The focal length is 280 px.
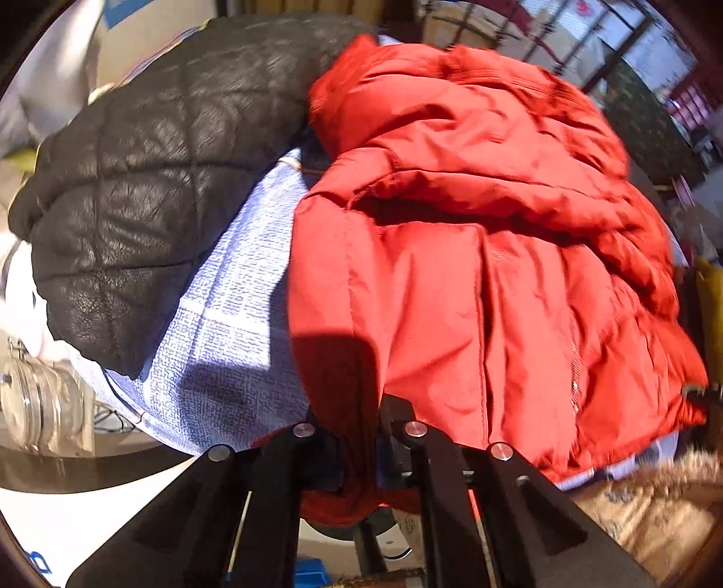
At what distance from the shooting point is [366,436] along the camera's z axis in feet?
0.296

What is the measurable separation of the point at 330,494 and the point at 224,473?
0.144 feet

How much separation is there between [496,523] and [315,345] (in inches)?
3.24

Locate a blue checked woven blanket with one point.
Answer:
(226, 317)

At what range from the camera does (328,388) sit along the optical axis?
0.094 m

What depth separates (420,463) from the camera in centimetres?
6.9

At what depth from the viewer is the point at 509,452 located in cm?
6.4

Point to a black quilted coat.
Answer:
(149, 181)

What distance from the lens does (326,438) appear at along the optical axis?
8.0cm

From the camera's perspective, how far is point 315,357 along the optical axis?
0.097m

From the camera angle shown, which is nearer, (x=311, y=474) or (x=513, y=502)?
(x=513, y=502)

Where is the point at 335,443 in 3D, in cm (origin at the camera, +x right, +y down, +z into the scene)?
(-0.7, 4.3, 7.8)

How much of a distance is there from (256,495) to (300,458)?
2.2 centimetres

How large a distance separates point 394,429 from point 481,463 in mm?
30

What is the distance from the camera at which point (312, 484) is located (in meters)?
0.067

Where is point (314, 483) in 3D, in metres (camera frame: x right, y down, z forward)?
(-0.013, 0.052, 0.067)

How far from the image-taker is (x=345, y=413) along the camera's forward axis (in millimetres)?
92

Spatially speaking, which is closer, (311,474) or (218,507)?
(218,507)
